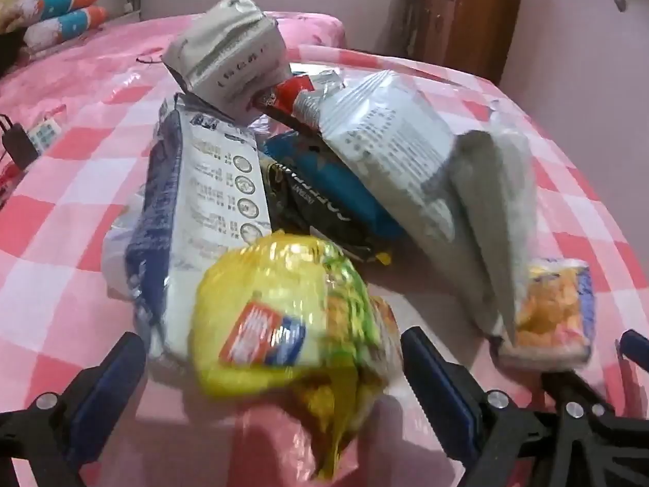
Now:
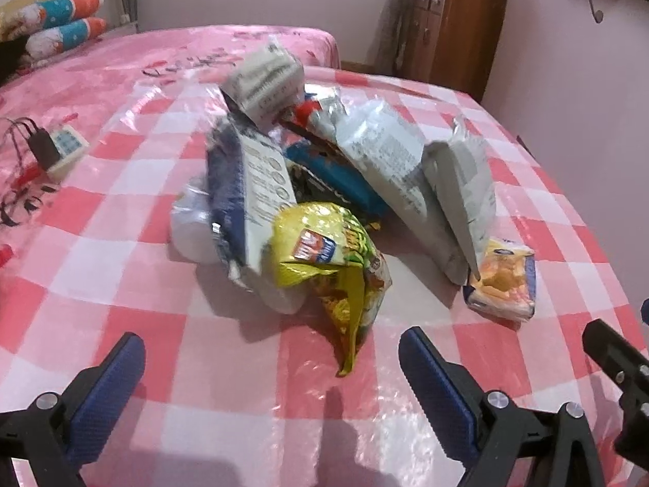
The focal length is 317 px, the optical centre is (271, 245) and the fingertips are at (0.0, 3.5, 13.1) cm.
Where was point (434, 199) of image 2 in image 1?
[464, 219]
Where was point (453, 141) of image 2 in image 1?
[496, 133]
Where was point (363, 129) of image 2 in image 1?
[364, 112]
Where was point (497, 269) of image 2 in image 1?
[535, 305]
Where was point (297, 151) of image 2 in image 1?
[283, 145]
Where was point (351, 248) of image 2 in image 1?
[335, 336]
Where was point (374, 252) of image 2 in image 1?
[376, 334]
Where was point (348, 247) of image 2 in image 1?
[331, 333]
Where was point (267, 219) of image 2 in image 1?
[214, 257]
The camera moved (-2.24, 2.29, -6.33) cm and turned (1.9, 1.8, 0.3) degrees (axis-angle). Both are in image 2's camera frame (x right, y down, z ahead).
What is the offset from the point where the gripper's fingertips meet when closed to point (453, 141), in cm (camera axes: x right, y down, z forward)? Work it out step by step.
Same point in image 1: (496, 133)
Lens distortion: too large to triangulate
Estimated depth: about 16.8 cm
Right of the camera: about 11.5 cm
Down from the camera: about -6.6 cm
From the fingertips = (right, down, depth) - fingertips = (11.5, -6.6, 16.8) - (0.0, 3.5, 13.1) = (11.5, -10.1, 3.7) cm
Is that point where the fingertips would close? no
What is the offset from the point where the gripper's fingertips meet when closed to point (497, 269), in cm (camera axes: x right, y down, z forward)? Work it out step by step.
Same point in image 1: (535, 305)
Lens distortion: too large to triangulate
Estimated depth: about 18.4 cm
Right of the camera: about 16.2 cm
Down from the camera: about 1.8 cm
From the fingertips = (right, down, depth) - fingertips = (16.2, 1.8, 18.4) - (0.0, 3.5, 13.1) = (16.2, -1.7, 5.3) cm
Is that point where the fingertips would close? no
